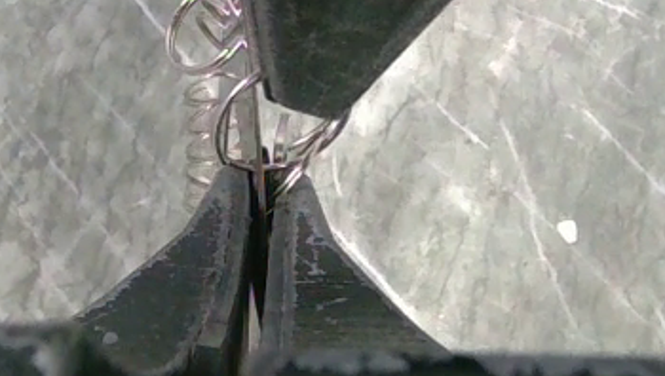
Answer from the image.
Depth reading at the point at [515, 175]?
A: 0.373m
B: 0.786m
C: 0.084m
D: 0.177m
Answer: A: 0.373m
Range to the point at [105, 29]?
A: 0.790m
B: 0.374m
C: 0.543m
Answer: B: 0.374m
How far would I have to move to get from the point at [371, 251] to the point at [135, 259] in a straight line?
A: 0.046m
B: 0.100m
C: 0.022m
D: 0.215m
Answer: B: 0.100m
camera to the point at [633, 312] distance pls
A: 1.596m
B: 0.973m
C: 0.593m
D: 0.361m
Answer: D: 0.361m
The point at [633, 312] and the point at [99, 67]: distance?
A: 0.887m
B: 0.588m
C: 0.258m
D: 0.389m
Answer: C: 0.258m
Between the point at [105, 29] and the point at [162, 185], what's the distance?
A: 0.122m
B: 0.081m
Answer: B: 0.081m
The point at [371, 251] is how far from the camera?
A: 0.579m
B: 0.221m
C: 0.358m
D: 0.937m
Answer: C: 0.358m
